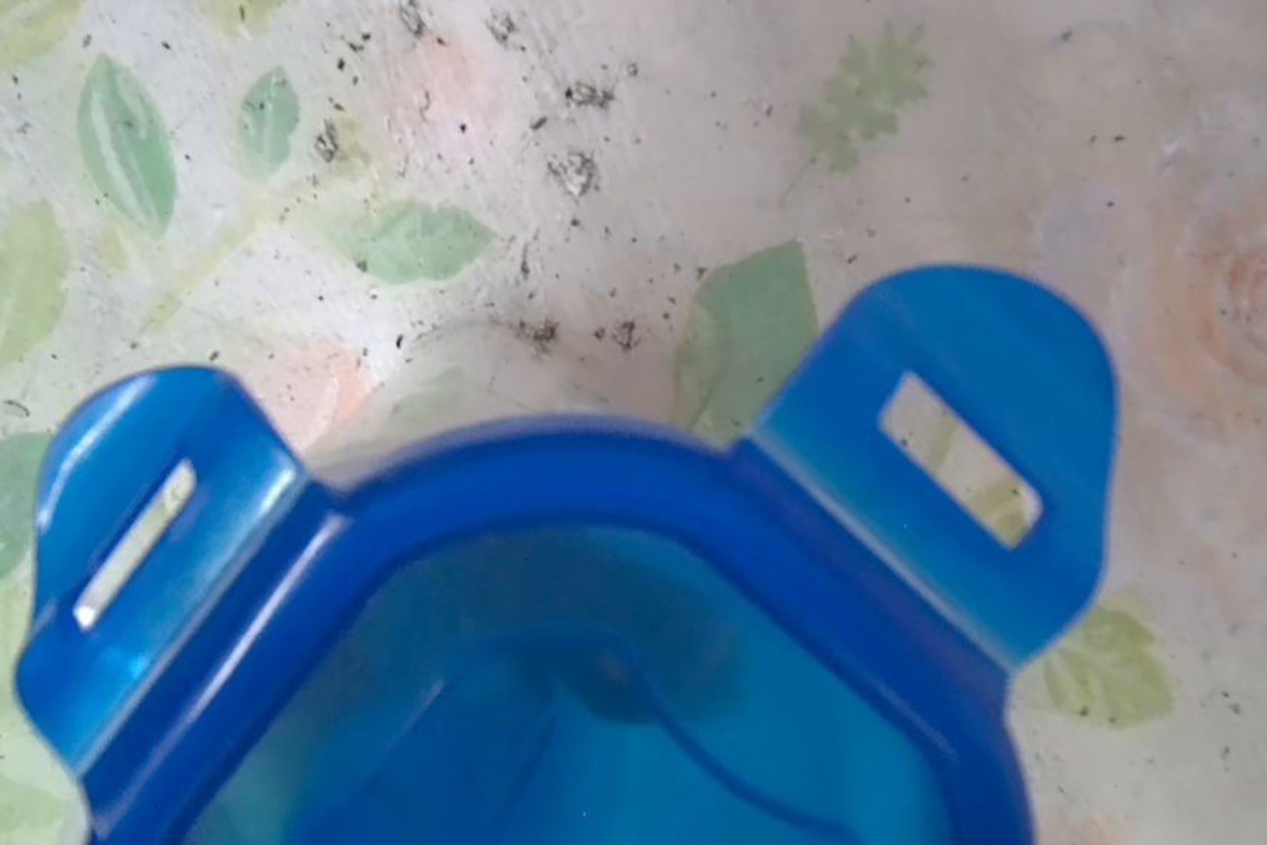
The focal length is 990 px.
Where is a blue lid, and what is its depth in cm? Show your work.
Position in the image: (529, 738)
Opposite edges: (47, 737), (1006, 737)
Size in the image = 1006 - 47 = 959 px
True size ~ 8.1 cm
Depth = focal length * true size / size in the image = 990 * 8.1 / 959 = 8.4 cm
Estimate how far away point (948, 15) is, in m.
0.23
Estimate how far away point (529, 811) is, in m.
0.09
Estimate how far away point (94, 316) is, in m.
0.23
